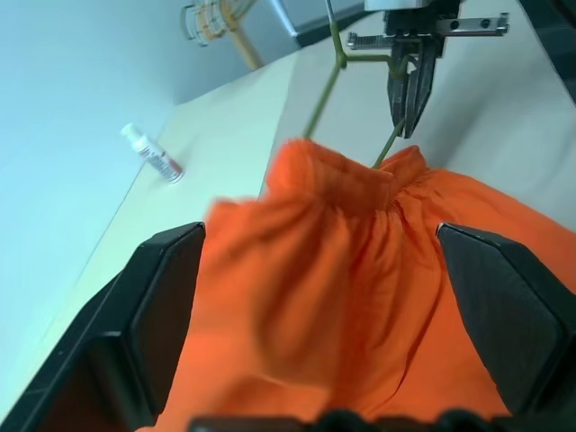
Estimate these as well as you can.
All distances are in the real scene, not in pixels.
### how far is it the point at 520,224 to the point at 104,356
Estimated: 308 millimetres.

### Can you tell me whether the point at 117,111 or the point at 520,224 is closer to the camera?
The point at 520,224 is closer.

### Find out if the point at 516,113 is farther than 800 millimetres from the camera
No.

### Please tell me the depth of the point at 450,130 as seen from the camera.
The point at 450,130 sits about 412 millimetres away.

